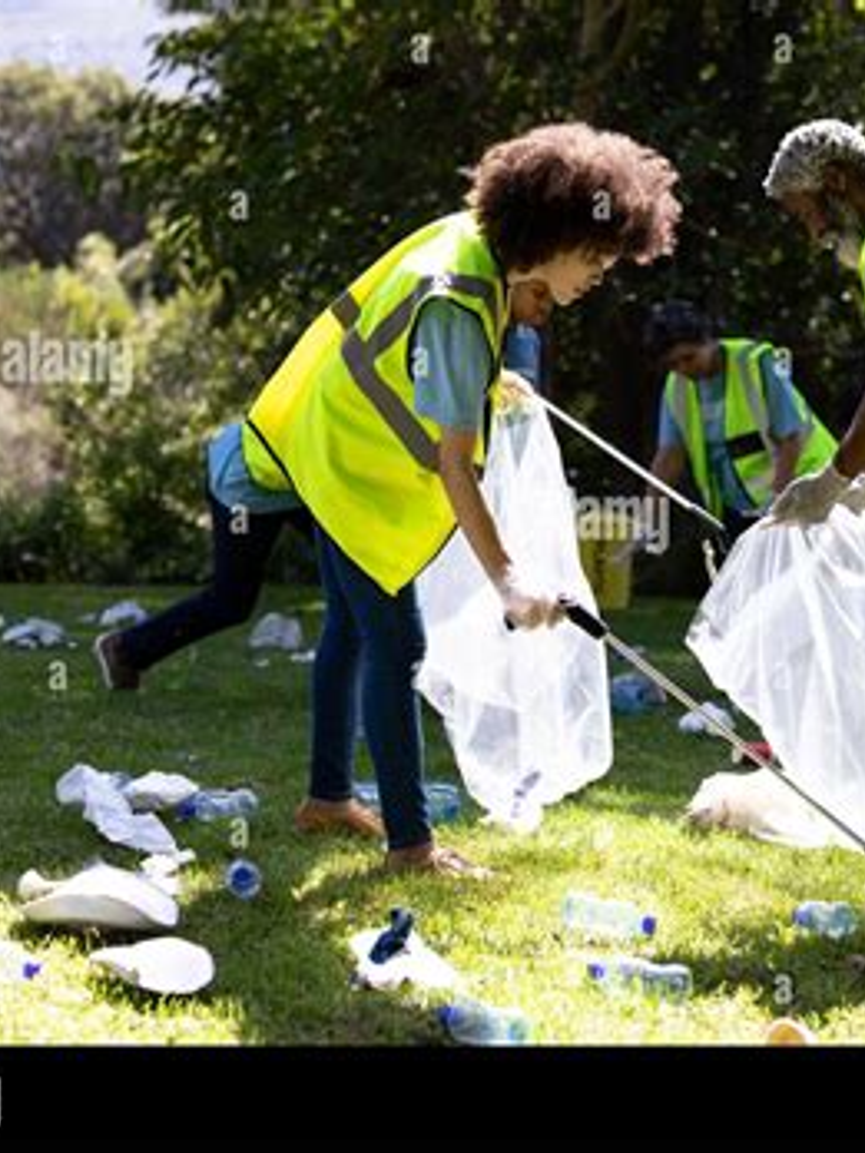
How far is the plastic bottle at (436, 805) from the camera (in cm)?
526.2
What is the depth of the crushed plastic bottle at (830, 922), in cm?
419.1
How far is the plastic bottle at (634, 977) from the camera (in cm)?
372.3
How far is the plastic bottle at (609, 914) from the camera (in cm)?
415.2
